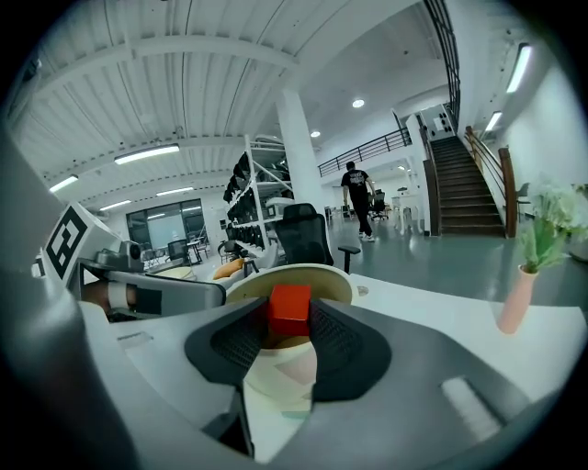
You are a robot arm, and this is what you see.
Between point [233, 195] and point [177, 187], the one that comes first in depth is point [233, 195].
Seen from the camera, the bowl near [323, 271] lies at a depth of 0.2m.
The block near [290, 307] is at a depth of 0.1m.
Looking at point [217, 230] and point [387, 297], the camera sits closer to point [387, 297].
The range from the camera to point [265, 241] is 1.4m.
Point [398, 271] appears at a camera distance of 1.3m.
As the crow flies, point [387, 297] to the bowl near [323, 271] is 0.3m.
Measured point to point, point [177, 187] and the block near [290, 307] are 5.5m apart.
